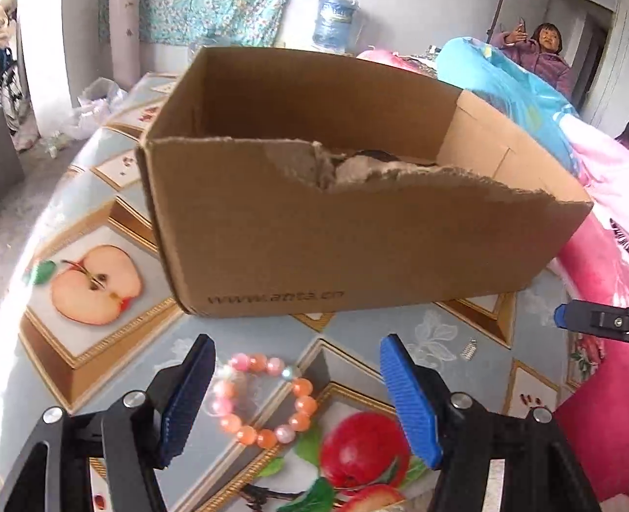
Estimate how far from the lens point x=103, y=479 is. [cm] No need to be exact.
It's 9 centimetres away.

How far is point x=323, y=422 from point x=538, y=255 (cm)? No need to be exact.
Estimated: 20 centimetres.

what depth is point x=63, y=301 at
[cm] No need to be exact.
Around 14 centimetres.

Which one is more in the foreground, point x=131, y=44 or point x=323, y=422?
It's point x=323, y=422.

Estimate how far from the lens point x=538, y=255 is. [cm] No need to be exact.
I'd say 19 centimetres.

